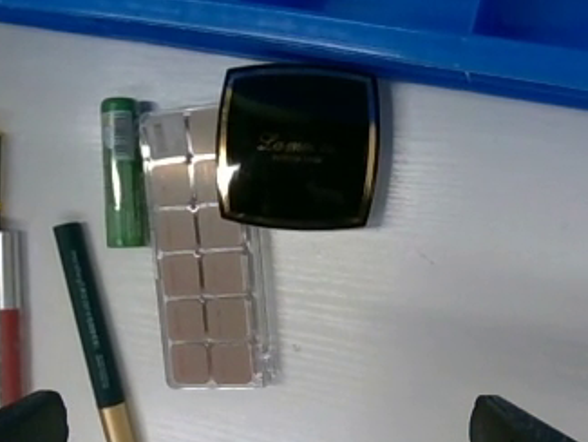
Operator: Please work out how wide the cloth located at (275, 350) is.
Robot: I'd need a view that shows the cloth, and this one doesn't.
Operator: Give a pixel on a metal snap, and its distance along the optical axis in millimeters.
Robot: I'd need a view that shows the metal snap, and this one doesn't.
